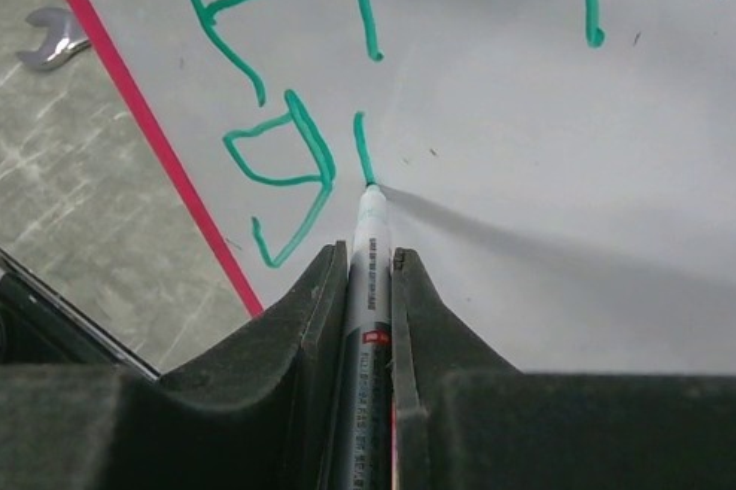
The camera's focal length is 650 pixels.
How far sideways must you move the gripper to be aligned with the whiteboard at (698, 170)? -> 9.0 cm to the right
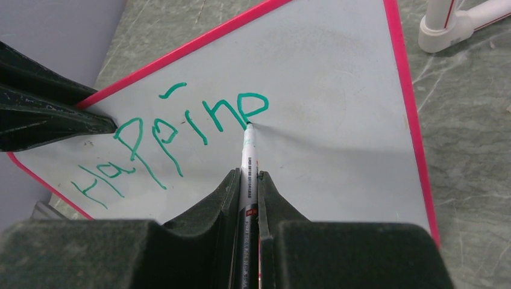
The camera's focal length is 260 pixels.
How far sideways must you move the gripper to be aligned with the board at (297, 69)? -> 2.8 cm to the right
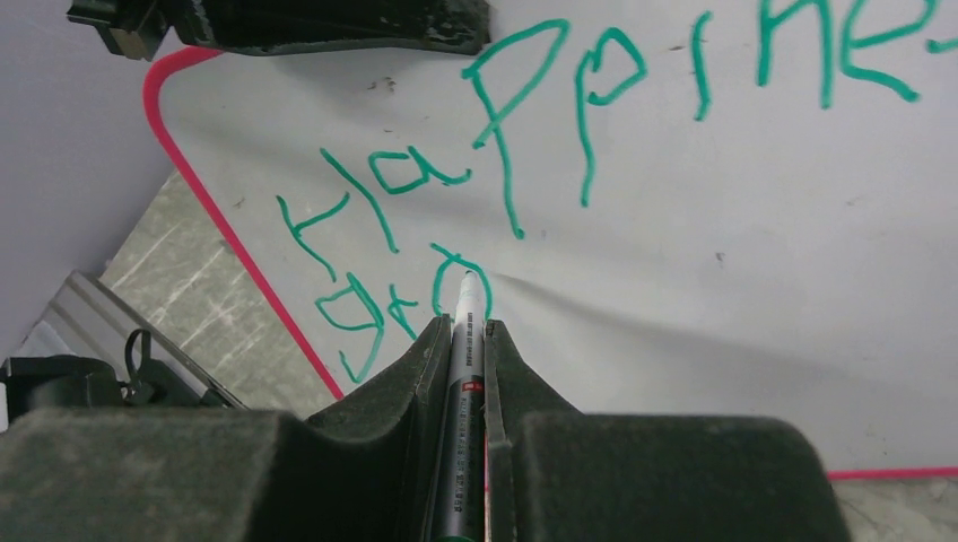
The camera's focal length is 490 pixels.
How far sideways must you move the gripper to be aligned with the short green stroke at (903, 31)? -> 12.3 cm to the right
